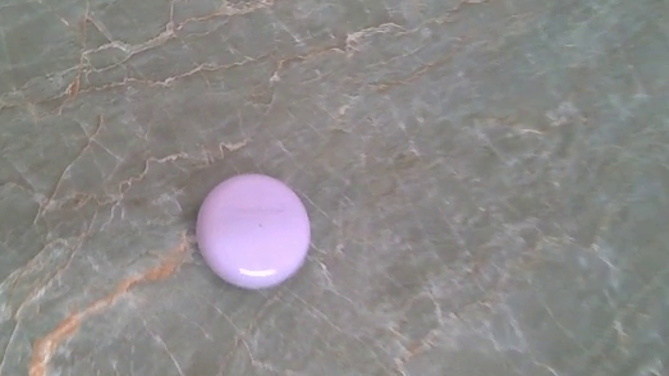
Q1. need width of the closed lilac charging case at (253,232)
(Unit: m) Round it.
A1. Maybe 0.05 metres.

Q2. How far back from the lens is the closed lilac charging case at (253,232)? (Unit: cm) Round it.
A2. Approximately 21 centimetres.

